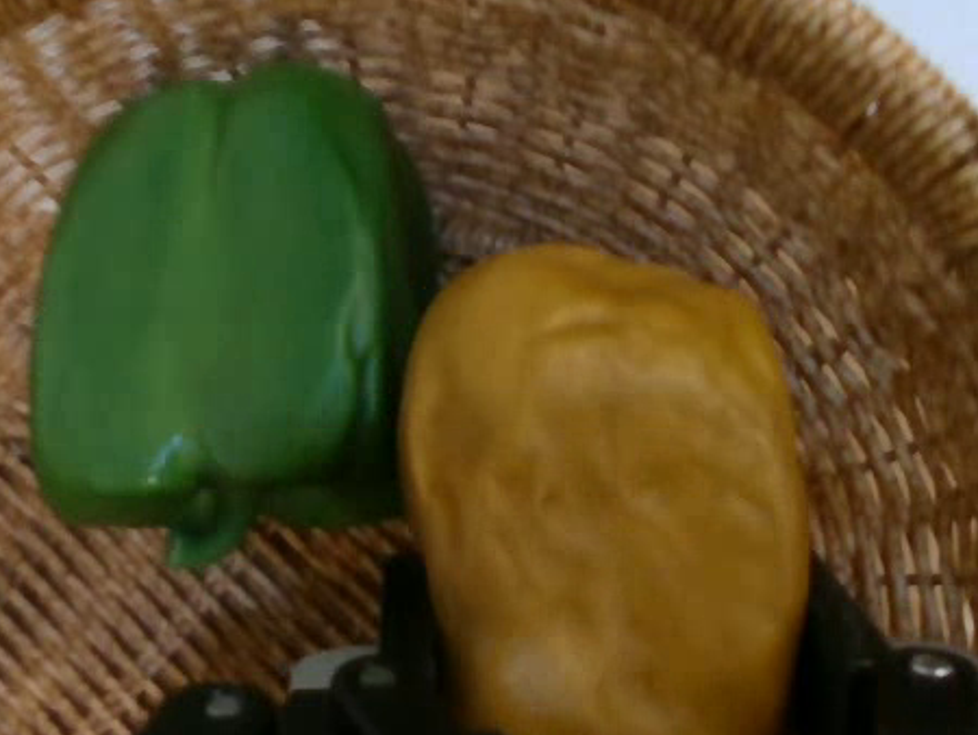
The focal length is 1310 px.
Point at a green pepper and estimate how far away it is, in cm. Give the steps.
Location: (229, 318)
Endpoints: (192, 569), (275, 63)
Apparent size = sqrt((275 - 192)^2 + (569 - 63)^2) = 513 px
Real size: about 8.9 cm
Depth = focal length * real size / apparent size = 1310 * 8.9 / 513 = 22.7 cm
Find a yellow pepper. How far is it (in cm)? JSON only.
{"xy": [607, 503], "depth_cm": 15.6}
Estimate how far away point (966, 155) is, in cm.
18.7
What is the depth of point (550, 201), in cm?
25.9
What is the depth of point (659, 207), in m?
0.25
